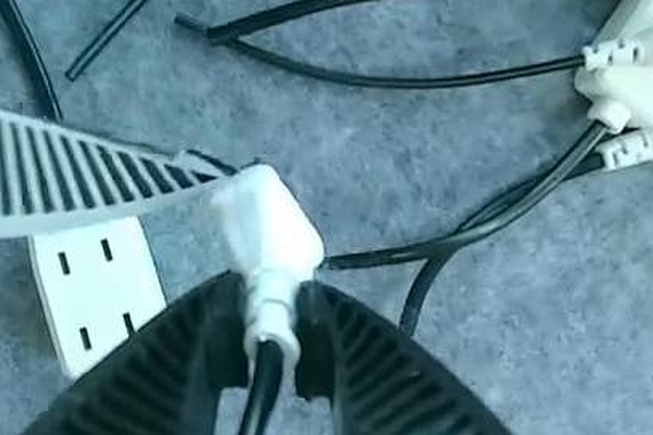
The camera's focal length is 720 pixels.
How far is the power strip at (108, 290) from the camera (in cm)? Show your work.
Real size ≈ 3.0 cm
Opposite edges: (44, 310), (156, 276)
Apparent size = √((156 − 44)² + (310 − 276)²) = 117 px
Distance = focal length × real size / apparent size = 720 × 3.0 / 117 = 18.5 cm
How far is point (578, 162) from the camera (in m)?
0.234
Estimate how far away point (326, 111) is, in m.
0.229
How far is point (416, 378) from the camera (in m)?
0.098
